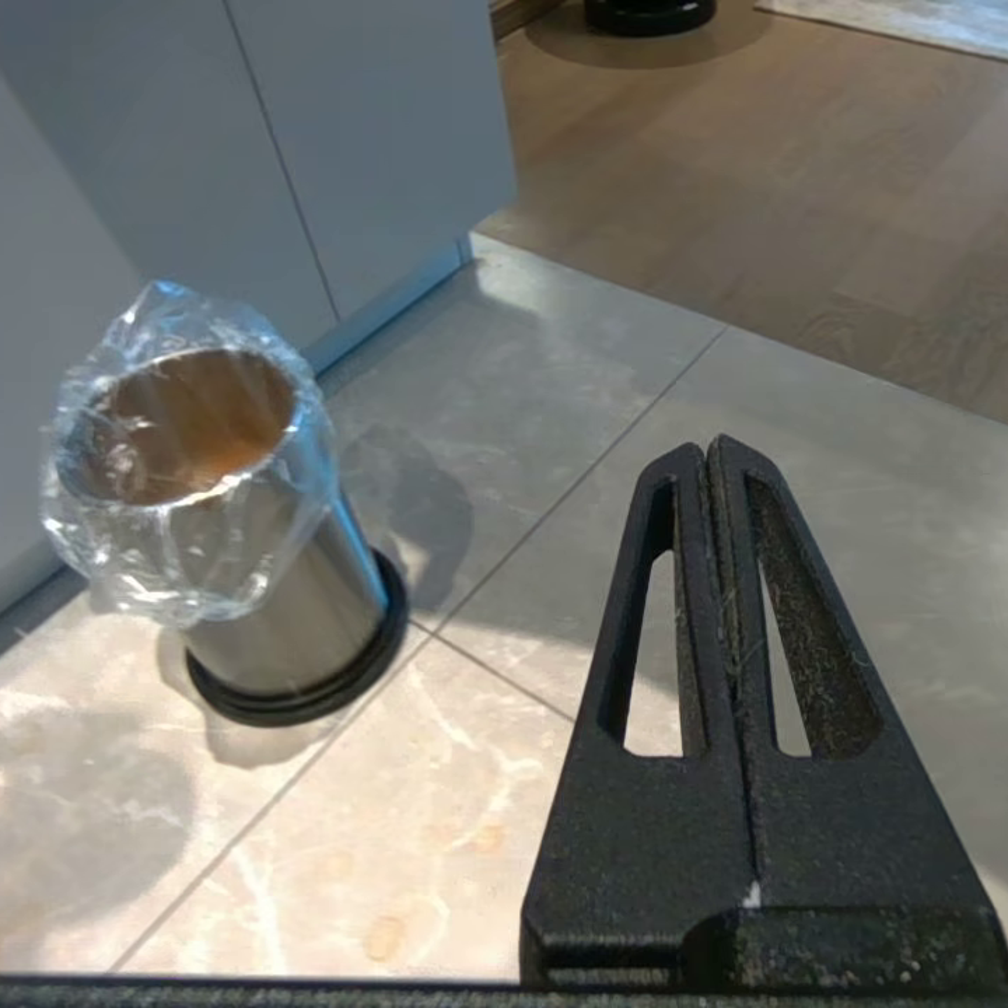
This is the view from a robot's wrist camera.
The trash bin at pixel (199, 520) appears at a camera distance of 66.3cm.
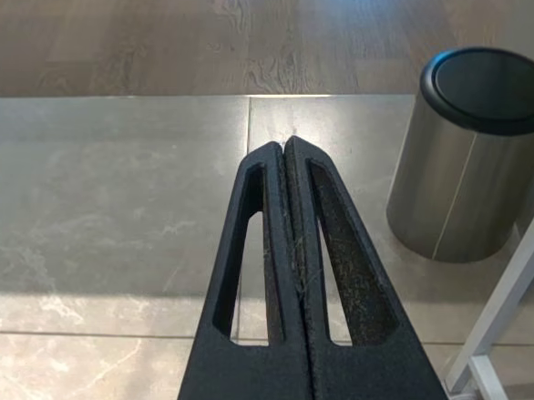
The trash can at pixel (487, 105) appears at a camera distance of 84.6cm.
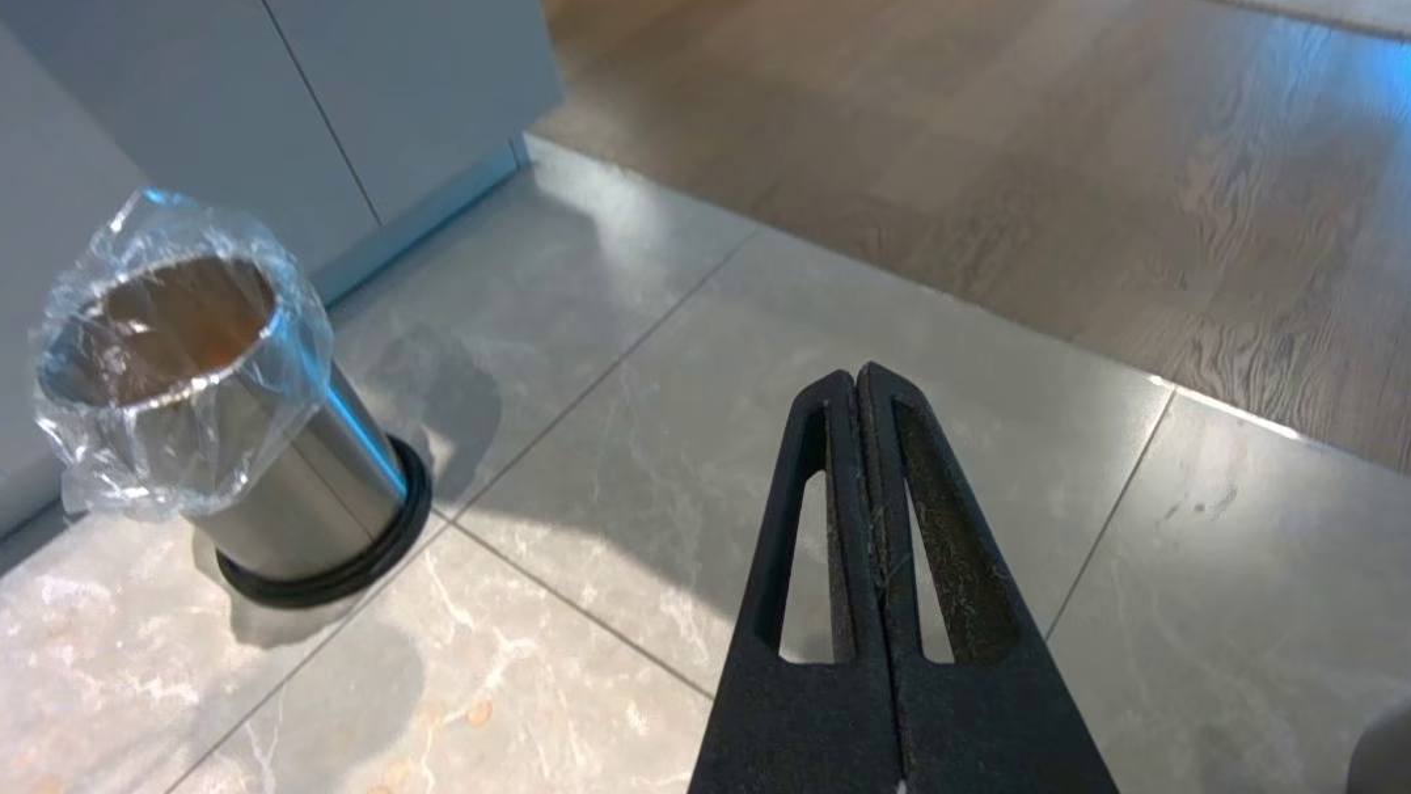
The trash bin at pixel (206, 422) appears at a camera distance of 66.9cm.
